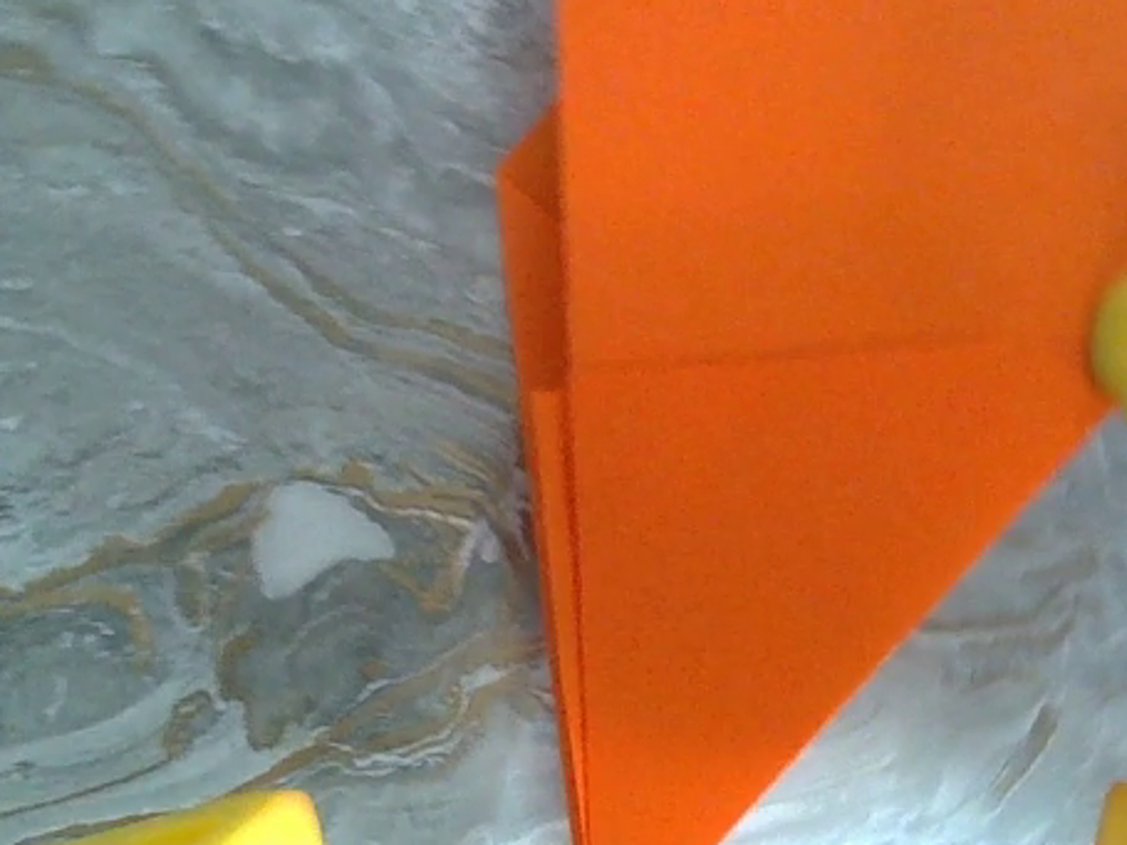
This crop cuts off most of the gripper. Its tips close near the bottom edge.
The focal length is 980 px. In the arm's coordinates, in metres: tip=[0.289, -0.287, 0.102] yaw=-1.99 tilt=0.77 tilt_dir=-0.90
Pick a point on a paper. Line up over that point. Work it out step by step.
Paper: pixel (803, 377)
Spot straight below the gripper: (510, 776)
Gap right in the picture ≈ 0.033 m
Gap up in the picture ≈ 0.062 m
Picture right, in the arm's axes = (cos(yaw), sin(yaw)) = (cos(-1.99), sin(-1.99)) = (-0.407, -0.913)
Picture up, in the arm's axes = (-sin(yaw), cos(yaw)) = (0.913, -0.407)
Move = gap right × picture right + gap up × picture up = 0.033 × (-0.407, -0.913) + 0.062 × (0.913, -0.407) = (0.043, -0.055) m
New position = tip + move = (0.289, -0.287) + (0.043, -0.055) = (0.332, -0.342) m
Distance to move = √(0.043² + (-0.055)²) = 0.070 m
Lined up already (within 0.02 m)? 0.070 ≥ 0.02, so no
